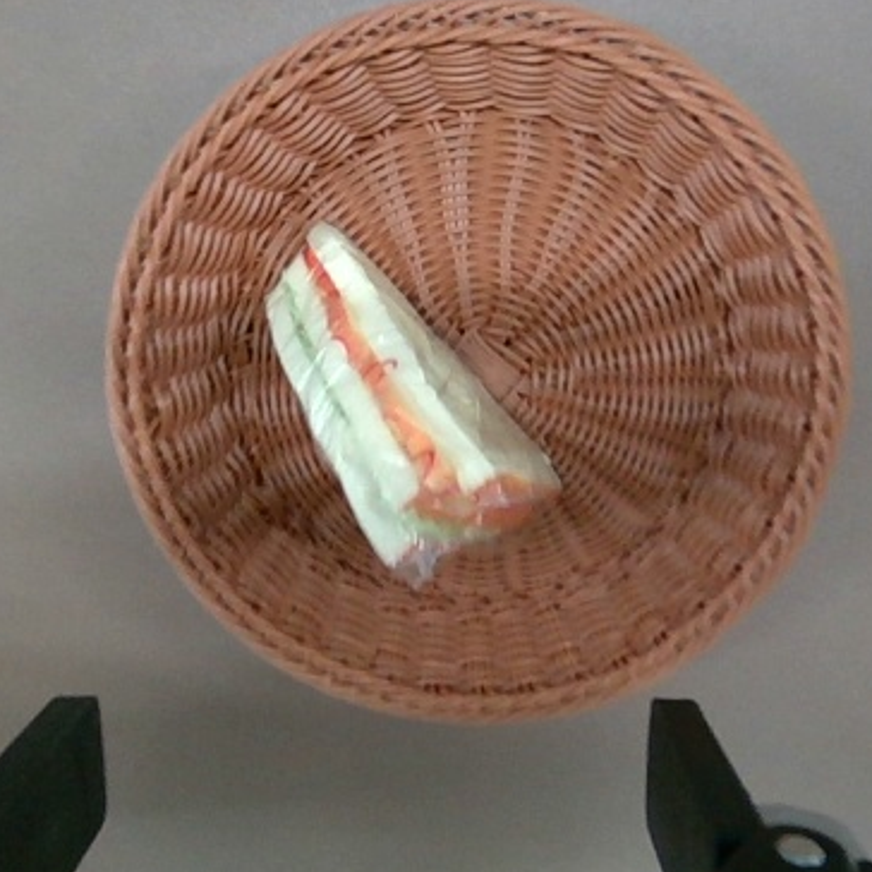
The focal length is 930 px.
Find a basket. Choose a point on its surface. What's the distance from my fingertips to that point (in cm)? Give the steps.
Where the fingertips would meet: pixel (383, 712), depth ≈ 16.3 cm
Basket: pixel (576, 204), depth ≈ 38.4 cm
Ahead = object depth - fingertip depth = 38.4 - 16.3 = 22.1 cm
Right of the fingertips ≈ 6.3 cm
Down from the fingertips ≈ -13.9 cm
Straight-line distance = sqrt(ahead^2 + right^2 + down^2) = sqrt(22.1^2 + 6.3^2 + (-13.9)^2) = 26.9 cm
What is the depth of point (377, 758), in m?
0.475
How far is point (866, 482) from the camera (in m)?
0.429
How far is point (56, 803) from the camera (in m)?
0.131
